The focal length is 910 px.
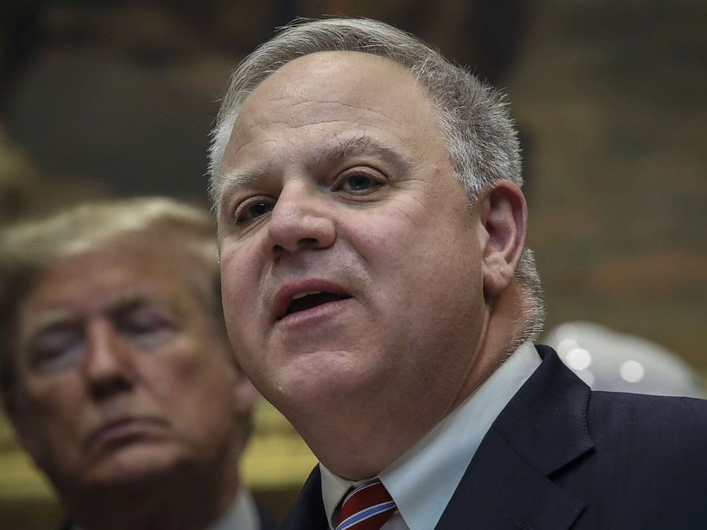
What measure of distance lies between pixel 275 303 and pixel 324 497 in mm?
627

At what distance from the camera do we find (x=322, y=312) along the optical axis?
2.28 m

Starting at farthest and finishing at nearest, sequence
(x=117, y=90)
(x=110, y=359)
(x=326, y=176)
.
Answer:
(x=117, y=90) → (x=110, y=359) → (x=326, y=176)

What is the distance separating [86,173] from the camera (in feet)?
18.1

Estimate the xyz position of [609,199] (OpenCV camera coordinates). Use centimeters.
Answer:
(187, -48, 660)

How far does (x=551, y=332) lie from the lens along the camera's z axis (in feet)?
20.7

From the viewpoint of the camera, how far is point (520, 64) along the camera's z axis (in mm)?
6520

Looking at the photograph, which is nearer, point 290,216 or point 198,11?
point 290,216

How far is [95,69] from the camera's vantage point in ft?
19.1

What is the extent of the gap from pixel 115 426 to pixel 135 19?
286 cm

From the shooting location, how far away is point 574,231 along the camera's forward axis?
21.7ft

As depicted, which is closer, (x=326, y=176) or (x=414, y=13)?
(x=326, y=176)

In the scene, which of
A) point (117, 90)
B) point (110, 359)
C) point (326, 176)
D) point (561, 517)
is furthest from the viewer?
point (117, 90)

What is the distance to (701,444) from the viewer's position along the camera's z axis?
2086mm

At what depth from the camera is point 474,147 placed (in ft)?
8.65

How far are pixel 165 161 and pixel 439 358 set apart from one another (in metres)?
3.60

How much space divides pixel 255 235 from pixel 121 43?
3.81m

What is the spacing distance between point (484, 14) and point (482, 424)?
4504 mm

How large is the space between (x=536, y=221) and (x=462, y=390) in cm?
434

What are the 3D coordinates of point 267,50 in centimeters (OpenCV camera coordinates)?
(-27, -68, 287)

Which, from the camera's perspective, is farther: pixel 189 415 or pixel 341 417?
pixel 189 415

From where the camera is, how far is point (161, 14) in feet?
19.5

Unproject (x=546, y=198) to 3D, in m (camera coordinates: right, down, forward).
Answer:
(1.41, -0.48, 6.59)
